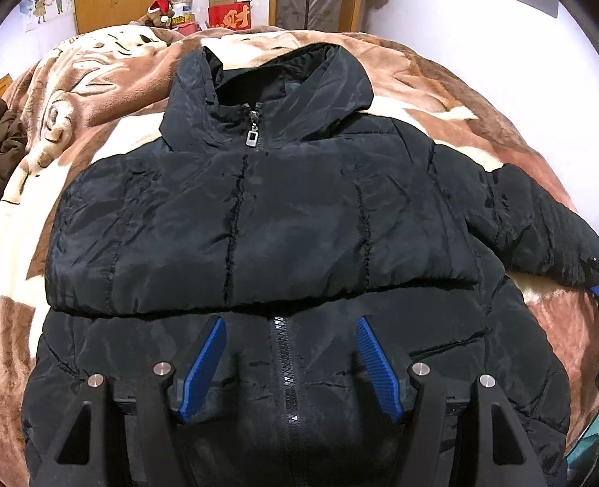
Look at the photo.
Q: Is the spot at pixel (x=323, y=298) less than 8.5 inches out from the lens?
A. Yes
B. No
A: A.
Q: Checking: how far is the spot at pixel (x=258, y=301) from my camera right now?
A. 6 inches
B. 13 inches
C. 27 inches
A: A.
Q: How far away from the viewer does the spot at pixel (x=461, y=119) sit?
A. 15 inches
B. 8 inches
C. 29 inches
A: A.
